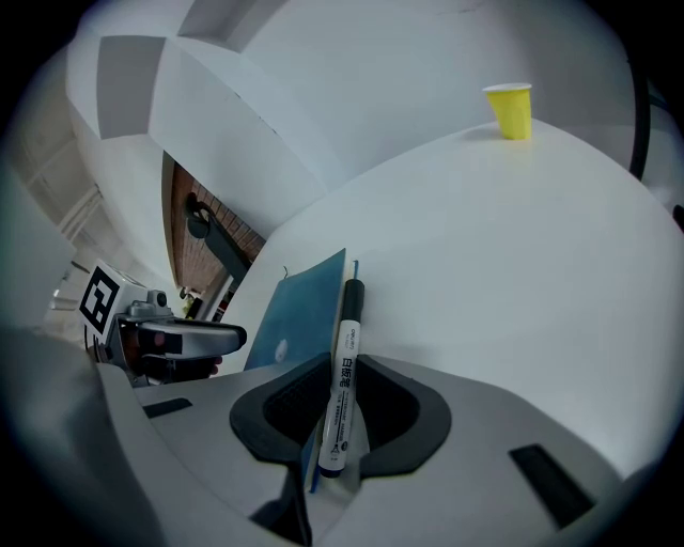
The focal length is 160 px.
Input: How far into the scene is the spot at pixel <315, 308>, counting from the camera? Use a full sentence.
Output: The spot at pixel <315, 308> lies at roughly 154 mm from the camera.
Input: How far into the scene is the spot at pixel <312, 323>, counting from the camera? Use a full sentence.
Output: The spot at pixel <312, 323> lies at roughly 147 mm from the camera.
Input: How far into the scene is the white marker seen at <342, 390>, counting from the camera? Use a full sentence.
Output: The white marker seen at <342, 390> lies at roughly 102 mm from the camera.
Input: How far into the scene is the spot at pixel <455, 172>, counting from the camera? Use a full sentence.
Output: The spot at pixel <455, 172> lies at roughly 161 mm from the camera.
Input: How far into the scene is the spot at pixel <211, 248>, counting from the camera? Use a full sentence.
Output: The spot at pixel <211, 248> lies at roughly 754 mm from the camera.
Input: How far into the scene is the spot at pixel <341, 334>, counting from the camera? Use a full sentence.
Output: The spot at pixel <341, 334> lies at roughly 123 mm from the camera.
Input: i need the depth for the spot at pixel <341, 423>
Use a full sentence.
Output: The estimated depth of the spot at pixel <341, 423> from the camera is 92 mm.
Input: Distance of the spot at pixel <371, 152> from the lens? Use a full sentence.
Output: The distance between the lens and the spot at pixel <371, 152> is 306 mm.
